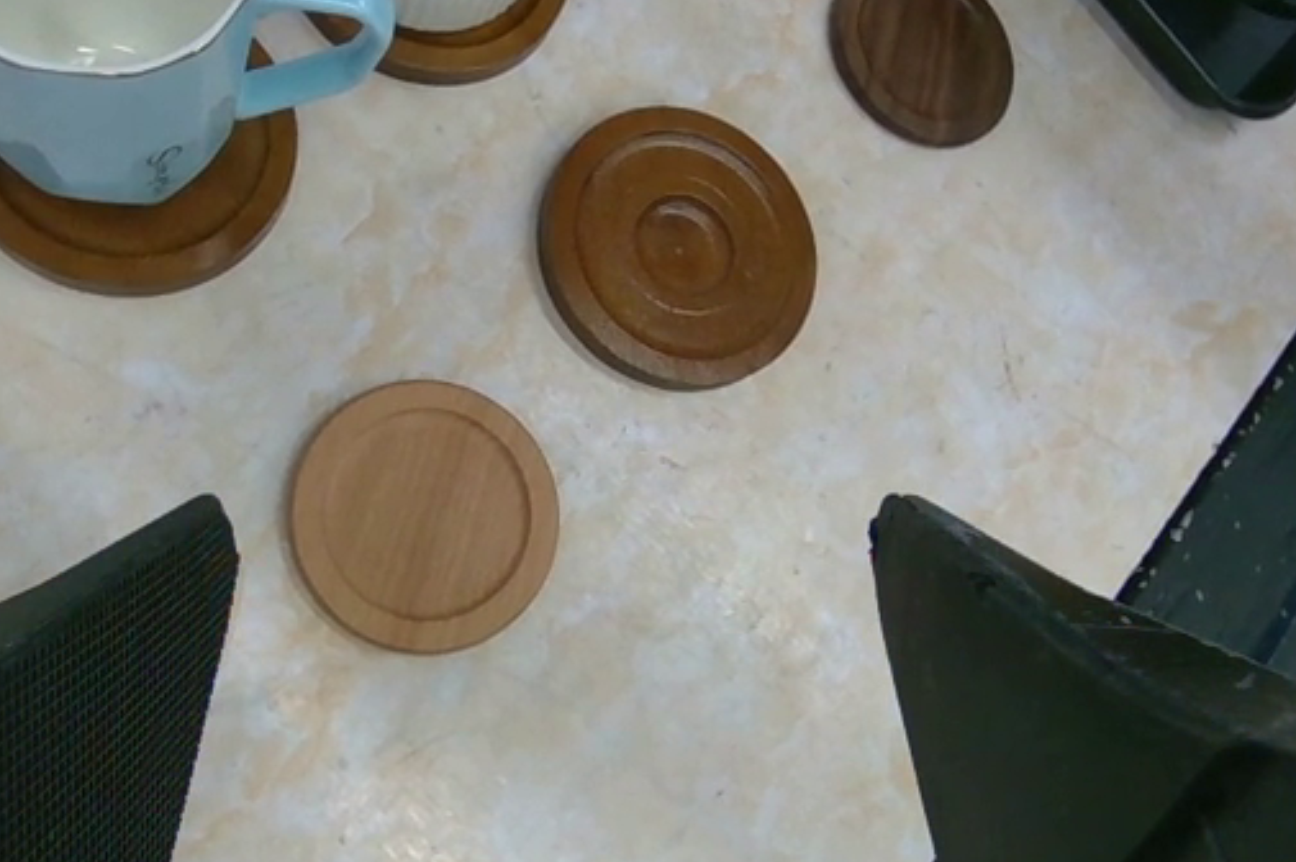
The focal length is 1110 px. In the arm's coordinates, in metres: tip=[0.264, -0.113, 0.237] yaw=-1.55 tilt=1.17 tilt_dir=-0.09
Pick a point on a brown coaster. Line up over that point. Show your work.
Brown coaster: at (673, 214)
Spot straight below the gripper: (375, 633)
Gap right in the picture ≈ 0.104 m
Gap up in the picture ≈ 0.158 m
Picture right, in the arm's axes = (cos(yaw), sin(yaw)) = (cos(-1.55), sin(-1.55)) = (0.021, -1.000)
Picture up, in the arm's axes = (-sin(yaw), cos(yaw)) = (1.000, 0.021)
Move = gap right · picture right + gap up · picture up = 0.104 · (0.021, -1.000) + 0.158 · (1.000, 0.021) = (0.160, -0.101) m
New position = tip + move = (0.264, -0.113) + (0.160, -0.101) = (0.424, -0.214) m
Distance to move = √(0.160² + (-0.101)²) = 0.189 m
Already lined up (within 0.02 m)? 0.189 ≥ 0.02, so no
